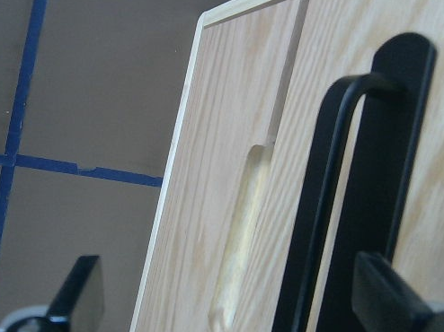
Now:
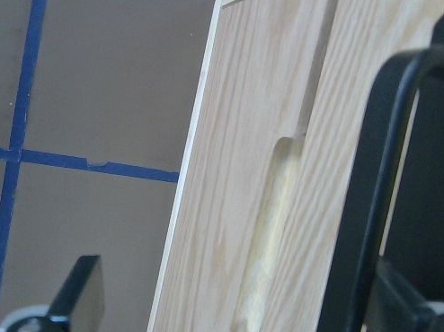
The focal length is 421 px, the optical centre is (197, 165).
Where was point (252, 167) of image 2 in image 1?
[228, 171]
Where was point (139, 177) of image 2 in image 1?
[125, 181]
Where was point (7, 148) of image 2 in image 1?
[3, 153]
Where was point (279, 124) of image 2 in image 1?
[252, 133]
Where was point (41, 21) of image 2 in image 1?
[37, 37]
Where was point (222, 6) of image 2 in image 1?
[204, 27]
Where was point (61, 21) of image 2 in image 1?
[56, 37]
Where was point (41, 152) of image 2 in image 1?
[35, 158]
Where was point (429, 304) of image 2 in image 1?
on the gripper
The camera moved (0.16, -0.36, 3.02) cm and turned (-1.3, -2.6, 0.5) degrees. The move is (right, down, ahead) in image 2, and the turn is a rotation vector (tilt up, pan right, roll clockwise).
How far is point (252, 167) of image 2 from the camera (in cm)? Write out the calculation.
Same point in image 1: (228, 171)
Lens distortion: small
With the camera's turn undone = (228, 171) rotated by (1.3, 2.6, -0.5) degrees = (247, 161)
Shift in y = 161 − 167 = -6 px, too small to triangulate
Depth ≈ 25.2 cm
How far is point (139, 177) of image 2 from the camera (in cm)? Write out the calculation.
Same point in image 1: (125, 181)
Lens distortion: small
With the camera's turn undone = (125, 181) rotated by (1.3, 2.6, -0.5) degrees = (145, 172)
Shift in x = 145 − 139 = 6 px, too small to triangulate
Depth ≈ 35.9 cm
